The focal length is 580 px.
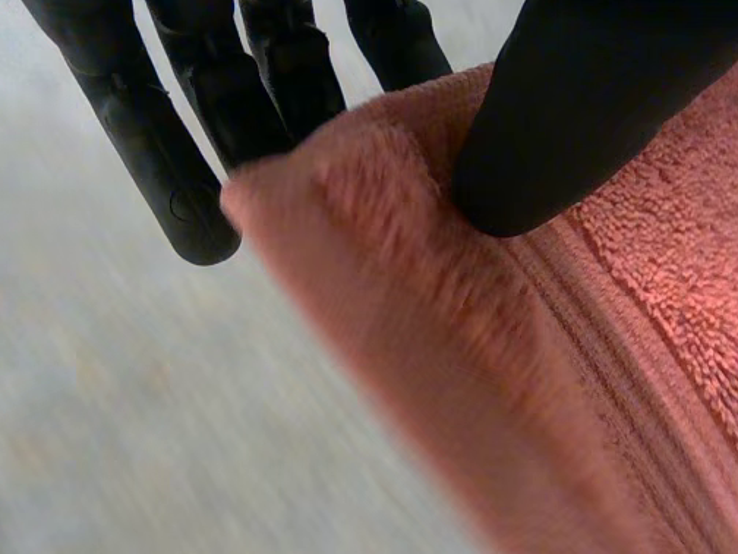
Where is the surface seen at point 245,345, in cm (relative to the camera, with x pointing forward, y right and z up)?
(65.5, -14.1, -7.7)

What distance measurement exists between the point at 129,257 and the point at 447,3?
0.554 meters

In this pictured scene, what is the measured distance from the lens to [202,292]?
25.79 inches

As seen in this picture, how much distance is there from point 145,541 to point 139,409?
0.437ft

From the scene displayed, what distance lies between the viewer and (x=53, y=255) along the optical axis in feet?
2.055

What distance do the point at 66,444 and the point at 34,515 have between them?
0.234 feet

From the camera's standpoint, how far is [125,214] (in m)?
0.652

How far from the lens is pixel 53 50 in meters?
0.668

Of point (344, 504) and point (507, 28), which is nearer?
point (344, 504)

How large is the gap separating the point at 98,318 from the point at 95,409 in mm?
97

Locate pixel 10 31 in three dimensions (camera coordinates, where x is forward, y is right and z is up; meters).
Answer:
(0.660, -0.426, 0.292)

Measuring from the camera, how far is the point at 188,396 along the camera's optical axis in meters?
0.631

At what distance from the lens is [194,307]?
0.650 m

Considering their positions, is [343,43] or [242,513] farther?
[343,43]

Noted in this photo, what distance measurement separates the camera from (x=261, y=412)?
64.5 cm

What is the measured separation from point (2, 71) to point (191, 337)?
38.5 cm

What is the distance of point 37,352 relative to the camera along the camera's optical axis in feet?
1.986

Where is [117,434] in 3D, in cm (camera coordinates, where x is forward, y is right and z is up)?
(60.8, -26.6, -16.7)

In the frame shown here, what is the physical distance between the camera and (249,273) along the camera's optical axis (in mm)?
672

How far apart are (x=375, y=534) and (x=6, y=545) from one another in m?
0.375

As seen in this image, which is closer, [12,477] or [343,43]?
[12,477]
